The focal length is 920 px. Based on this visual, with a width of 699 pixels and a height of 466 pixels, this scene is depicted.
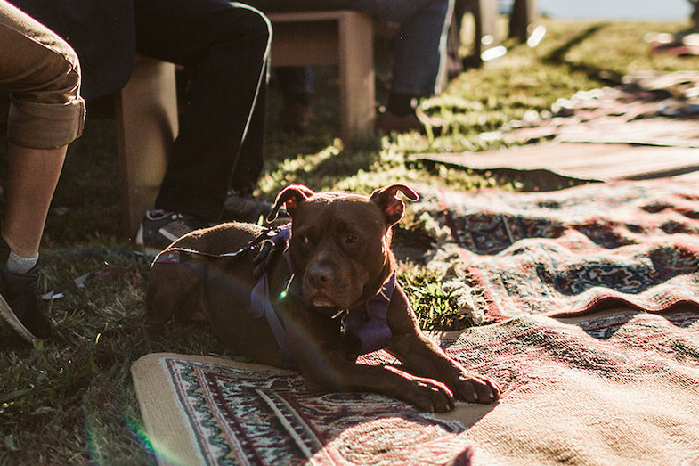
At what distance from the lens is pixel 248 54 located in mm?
3932

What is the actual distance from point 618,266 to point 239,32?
1829 mm

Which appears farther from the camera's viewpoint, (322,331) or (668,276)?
(668,276)

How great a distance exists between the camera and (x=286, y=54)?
224 inches

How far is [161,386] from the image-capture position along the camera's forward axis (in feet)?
8.46

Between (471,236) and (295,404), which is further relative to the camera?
(471,236)

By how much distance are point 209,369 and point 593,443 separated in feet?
3.74

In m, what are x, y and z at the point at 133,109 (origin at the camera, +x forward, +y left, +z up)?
(4.08, 0.95, 0.55)

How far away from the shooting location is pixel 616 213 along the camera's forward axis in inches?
161

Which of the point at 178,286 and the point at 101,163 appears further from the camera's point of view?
the point at 101,163

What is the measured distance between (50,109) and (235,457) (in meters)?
1.28

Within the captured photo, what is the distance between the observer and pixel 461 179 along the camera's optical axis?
496cm

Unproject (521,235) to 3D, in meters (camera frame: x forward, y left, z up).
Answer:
(3.95, -0.74, -0.01)

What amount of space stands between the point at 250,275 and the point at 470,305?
784 mm

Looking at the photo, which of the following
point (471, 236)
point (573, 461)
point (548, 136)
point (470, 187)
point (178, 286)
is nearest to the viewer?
point (573, 461)

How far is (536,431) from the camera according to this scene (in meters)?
2.22

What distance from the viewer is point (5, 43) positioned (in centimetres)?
259

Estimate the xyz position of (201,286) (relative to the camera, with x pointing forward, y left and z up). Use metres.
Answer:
(3.00, 0.47, -0.17)

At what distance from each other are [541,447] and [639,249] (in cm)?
169

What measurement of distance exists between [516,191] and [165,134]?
182 cm

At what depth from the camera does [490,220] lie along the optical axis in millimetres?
4037

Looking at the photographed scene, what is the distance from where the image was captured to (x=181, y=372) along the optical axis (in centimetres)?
268

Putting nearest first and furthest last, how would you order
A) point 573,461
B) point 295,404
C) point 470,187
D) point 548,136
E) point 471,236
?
point 573,461
point 295,404
point 471,236
point 470,187
point 548,136
